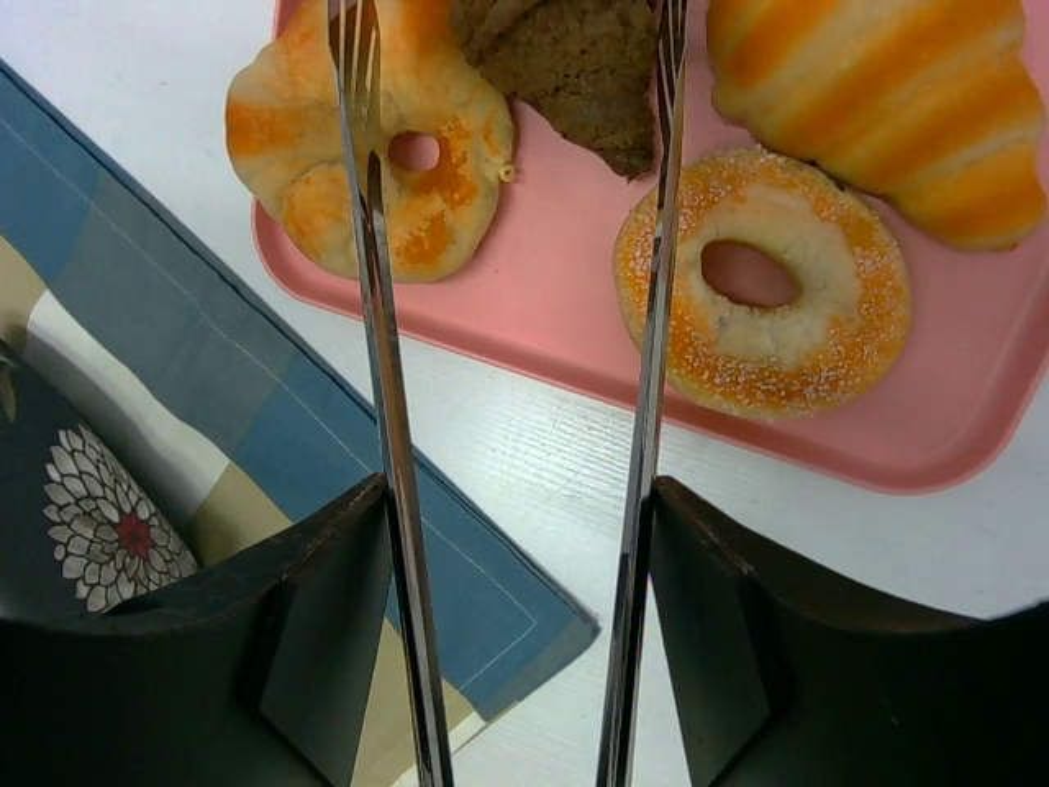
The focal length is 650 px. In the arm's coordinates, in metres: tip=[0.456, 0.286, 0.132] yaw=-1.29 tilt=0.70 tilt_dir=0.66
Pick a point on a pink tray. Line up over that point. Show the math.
Pink tray: at (530, 307)
Going straight down, the gripper lands at: (610, 384)
Gap right in the image ≈ -0.033 m
Gap up in the image ≈ 0.029 m
Image right, in the arm's axes = (cos(yaw), sin(yaw)) = (cos(-1.29), sin(-1.29)) = (0.277, -0.961)
Image up, in the arm's axes = (-sin(yaw), cos(yaw)) = (0.961, 0.277)
Move = gap right * image right + gap up * image up = -0.033 * (0.277, -0.961) + 0.029 * (0.961, 0.277) = (0.019, 0.040) m
Goal = tip + move = (0.456, 0.286) + (0.019, 0.040) = (0.475, 0.326) m
Distance to move = sqrt(0.019^2 + 0.040^2) = 0.044 m
Lined up before moving (within 0.02 m)? 0.044 >= 0.02, so no
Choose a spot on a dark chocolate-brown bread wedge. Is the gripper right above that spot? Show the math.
Dark chocolate-brown bread wedge: at (577, 58)
Going straight down, the gripper lands at: (610, 384)
Gap right in the image ≈ -0.005 m
Gap up in the image ≈ 0.111 m
Image right, in the arm's axes = (cos(yaw), sin(yaw)) = (cos(-1.29), sin(-1.29)) = (0.277, -0.961)
Image up, in the arm's axes = (-sin(yaw), cos(yaw)) = (0.961, 0.277)
Move = gap right * image right + gap up * image up = -0.005 * (0.277, -0.961) + 0.111 * (0.961, 0.277) = (0.105, 0.036) m
Goal = tip + move = (0.456, 0.286) + (0.105, 0.036) = (0.561, 0.322) m
Distance to move = sqrt(0.105^2 + 0.036^2) = 0.111 m
Lined up (within 0.02 m)? 0.111 >= 0.02, so no
